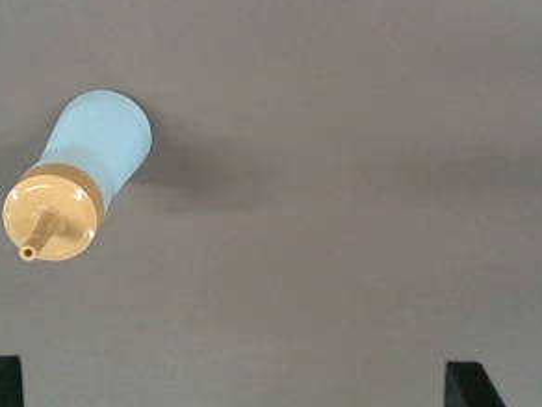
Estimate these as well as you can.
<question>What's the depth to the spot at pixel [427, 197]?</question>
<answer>57.2 centimeters.</answer>
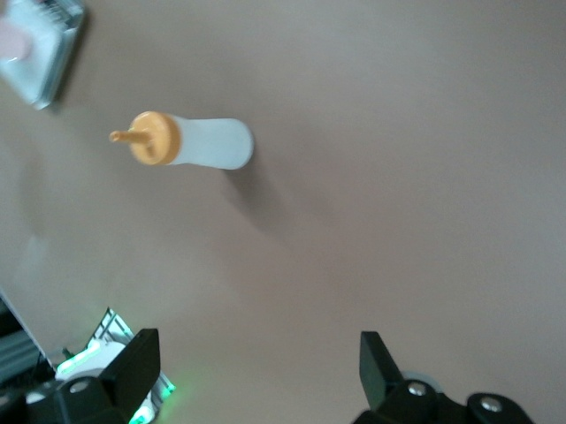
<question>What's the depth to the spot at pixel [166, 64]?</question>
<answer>51.9 centimeters.</answer>
